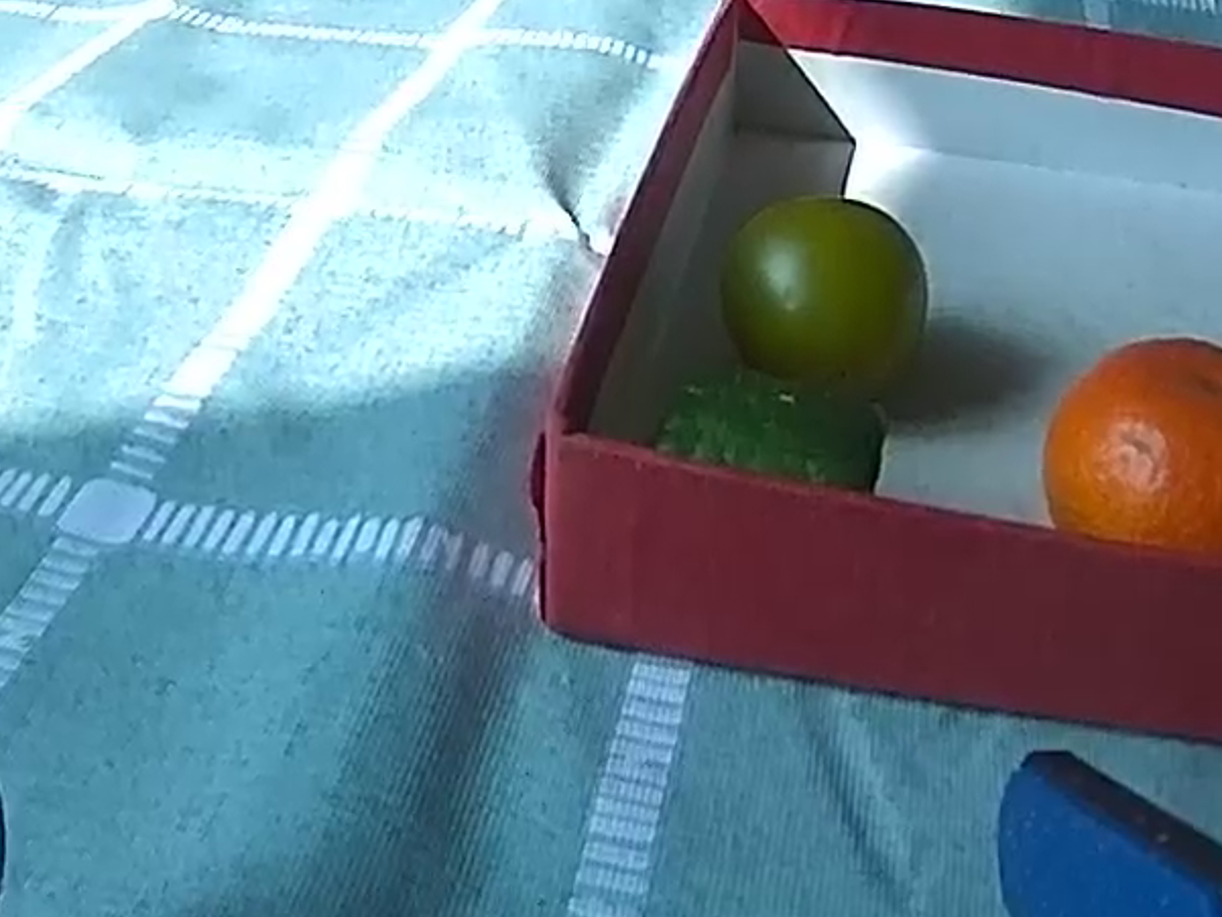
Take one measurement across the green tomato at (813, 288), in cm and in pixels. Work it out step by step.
Physical span ~ 3.4 cm
Edges: (722, 269), (925, 312)
Apparent span = sqrt((925 - 722)**2 + (312 - 269)**2) = 208 px
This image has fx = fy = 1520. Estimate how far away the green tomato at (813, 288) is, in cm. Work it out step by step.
Distance from the camera = focal length * physical span / apparent span = 1520 * 3.4 / 208 = 24.8 cm
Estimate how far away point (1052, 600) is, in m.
0.179
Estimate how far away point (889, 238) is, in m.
0.241
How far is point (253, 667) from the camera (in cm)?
20.0
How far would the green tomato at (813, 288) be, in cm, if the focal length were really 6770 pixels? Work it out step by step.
Distance from the camera = focal length * physical span / apparent span = 6770 * 3.4 / 208 = 110.7 cm
